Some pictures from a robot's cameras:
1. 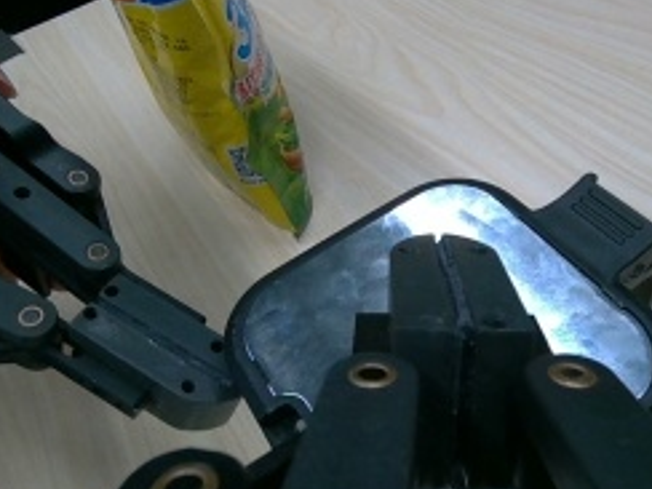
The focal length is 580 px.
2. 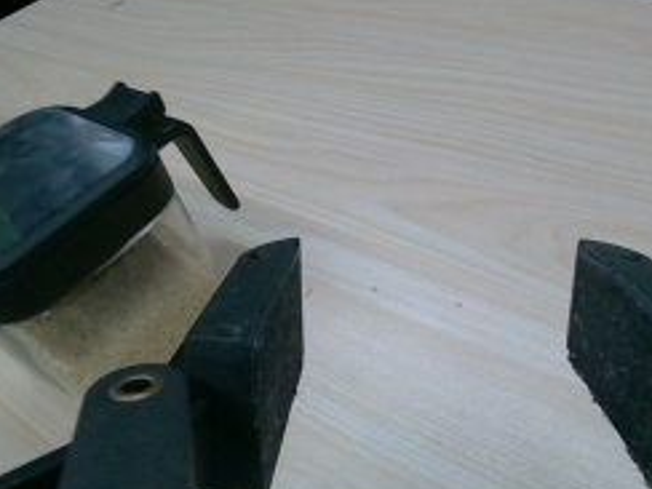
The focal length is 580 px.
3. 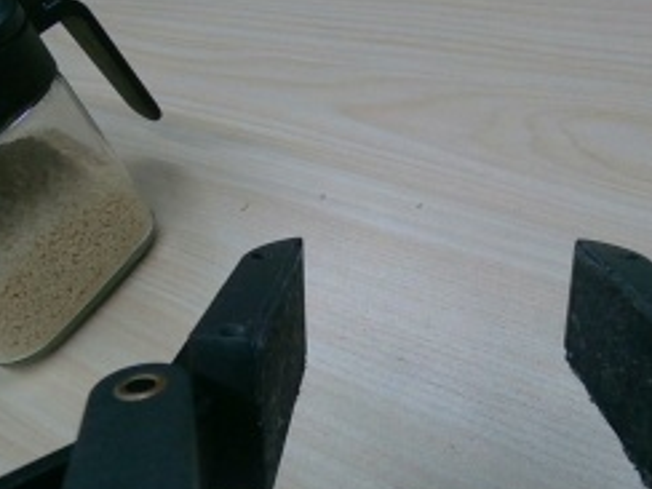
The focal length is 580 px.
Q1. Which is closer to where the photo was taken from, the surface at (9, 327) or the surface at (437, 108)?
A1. the surface at (9, 327)

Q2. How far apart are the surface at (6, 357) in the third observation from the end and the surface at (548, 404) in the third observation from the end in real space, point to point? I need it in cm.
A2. 11.3cm

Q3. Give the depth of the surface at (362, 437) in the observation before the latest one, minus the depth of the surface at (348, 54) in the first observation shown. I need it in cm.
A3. -14.0cm

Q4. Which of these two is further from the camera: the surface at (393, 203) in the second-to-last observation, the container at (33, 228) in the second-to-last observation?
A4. the surface at (393, 203) in the second-to-last observation

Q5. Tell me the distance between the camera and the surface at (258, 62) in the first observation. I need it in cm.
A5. 21.3cm

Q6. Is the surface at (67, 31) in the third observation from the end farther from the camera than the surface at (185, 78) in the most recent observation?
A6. yep

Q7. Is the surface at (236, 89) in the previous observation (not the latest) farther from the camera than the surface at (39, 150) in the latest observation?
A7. yep

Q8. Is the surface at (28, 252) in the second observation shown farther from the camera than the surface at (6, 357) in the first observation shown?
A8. yep

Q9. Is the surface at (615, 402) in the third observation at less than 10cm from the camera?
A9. yep

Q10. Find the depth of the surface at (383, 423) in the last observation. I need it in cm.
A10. 15.0cm

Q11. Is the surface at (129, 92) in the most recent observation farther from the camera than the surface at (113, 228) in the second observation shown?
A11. yep

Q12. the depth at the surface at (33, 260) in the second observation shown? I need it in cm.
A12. 17.1cm

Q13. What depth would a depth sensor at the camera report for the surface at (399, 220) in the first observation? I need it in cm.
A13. 13.1cm

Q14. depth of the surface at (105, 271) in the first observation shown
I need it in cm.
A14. 13.9cm

